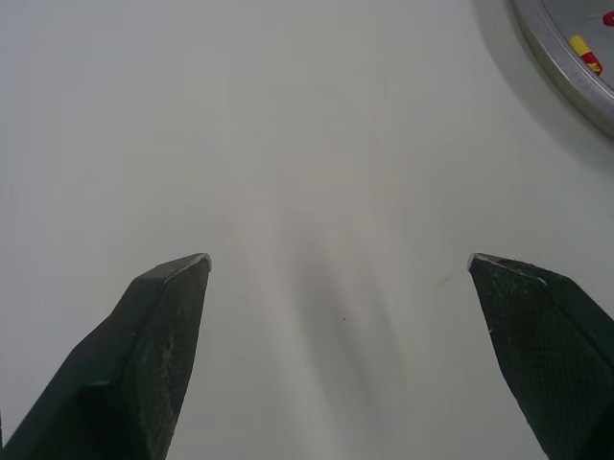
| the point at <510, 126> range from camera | 160 mm |
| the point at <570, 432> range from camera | 65 mm |
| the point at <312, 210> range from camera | 163 mm |
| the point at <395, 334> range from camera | 145 mm |
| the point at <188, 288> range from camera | 84 mm |
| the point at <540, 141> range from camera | 157 mm |
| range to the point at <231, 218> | 167 mm |
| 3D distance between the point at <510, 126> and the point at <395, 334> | 101 mm |
